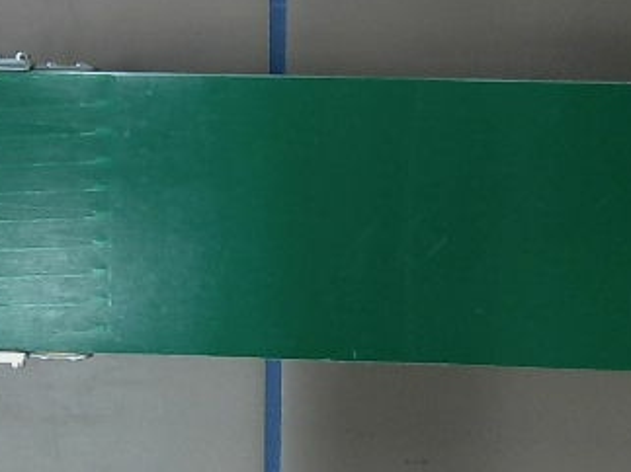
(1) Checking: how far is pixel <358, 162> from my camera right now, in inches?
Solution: 18.7 inches
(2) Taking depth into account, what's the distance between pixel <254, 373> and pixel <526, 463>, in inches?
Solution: 6.8 inches
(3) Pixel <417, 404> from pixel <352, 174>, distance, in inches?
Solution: 6.3 inches
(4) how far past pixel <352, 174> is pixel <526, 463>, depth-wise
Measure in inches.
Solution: 3.3 inches
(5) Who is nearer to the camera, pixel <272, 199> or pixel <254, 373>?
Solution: Pixel <272, 199>
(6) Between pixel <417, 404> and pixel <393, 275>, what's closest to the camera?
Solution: Pixel <393, 275>
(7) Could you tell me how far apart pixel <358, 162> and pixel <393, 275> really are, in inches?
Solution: 2.4 inches
